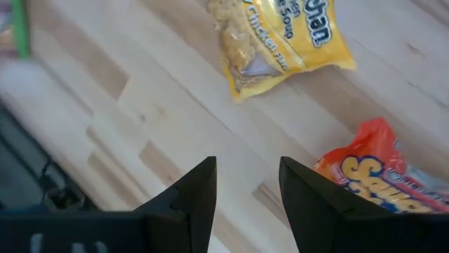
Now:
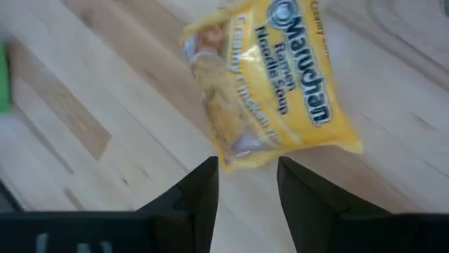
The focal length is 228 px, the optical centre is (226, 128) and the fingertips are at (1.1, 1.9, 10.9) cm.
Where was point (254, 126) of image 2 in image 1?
[263, 52]
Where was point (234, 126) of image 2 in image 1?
[245, 53]
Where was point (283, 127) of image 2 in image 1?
[288, 51]
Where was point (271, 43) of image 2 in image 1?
out of view
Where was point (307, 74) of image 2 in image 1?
[311, 1]
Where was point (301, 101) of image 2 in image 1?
[304, 26]
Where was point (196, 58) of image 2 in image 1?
out of view
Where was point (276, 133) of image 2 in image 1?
[282, 56]
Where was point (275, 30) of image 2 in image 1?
out of view
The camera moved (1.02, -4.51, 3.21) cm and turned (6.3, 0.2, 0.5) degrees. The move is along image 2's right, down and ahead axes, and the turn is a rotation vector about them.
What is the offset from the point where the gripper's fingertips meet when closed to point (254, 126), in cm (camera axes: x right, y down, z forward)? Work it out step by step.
In image 1: (263, 52)
Lens distortion: small
Without the rotation = (263, 52) rotated by (-6.3, -0.2, -0.5) degrees = (261, 79)
Parallax in y = 79 − 126 = -47 px
Pixels from centre = 79 − 128 = -49 px
Depth = (focal length × move down − pixels from centre × move ahead) / parallax = (228 × (-4.51) − (-49) × 3.21) / (-47) = (-1028.28 − (-157.29)) / (-47) = -870.99 / (-47) = 18.5 cm
Right of the camera = (x − centre x) × depth / focal length = (254 − 226) × 18.5 / 228 = 2.3 cm
Down from the camera = (y − centre y) × depth / focal length = (126 − 128) × 18.5 / 228 = -0.2 cm
Offset = (right, down, depth) − fingertips = (2.3, -0.2, 18.5) − (1.1, 1.9, 10.9) = (1.2, -2.1, 7.6) cm
Between the fingers? no
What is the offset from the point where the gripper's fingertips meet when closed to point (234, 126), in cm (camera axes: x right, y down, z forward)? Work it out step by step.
In image 1: (245, 53)
Lens distortion: small
Without the rotation = (245, 53) rotated by (-6.3, -0.2, -0.5) degrees = (243, 80)
Parallax in y = 80 − 126 = -46 px
Pixels from centre = 80 − 128 = -48 px
Depth = (focal length × move down − pixels from centre × move ahead) / parallax = (228 × (-4.51) − (-48) × 3.21) / (-46) = (-1028.28 − (-154.08)) / (-46) = -874.2 / (-46) = 19.0 cm
Right of the camera = (x − centre x) × depth / focal length = (234 − 226) × 19.0 / 228 = 0.7 cm
Down from the camera = (y − centre y) × depth / focal length = (126 − 128) × 19.0 / 228 = -0.2 cm
Offset = (right, down, depth) − fingertips = (0.7, -0.2, 19.0) − (1.1, 1.9, 10.9) = (-0.4, -2.1, 8.1) cm
Between the fingers? no
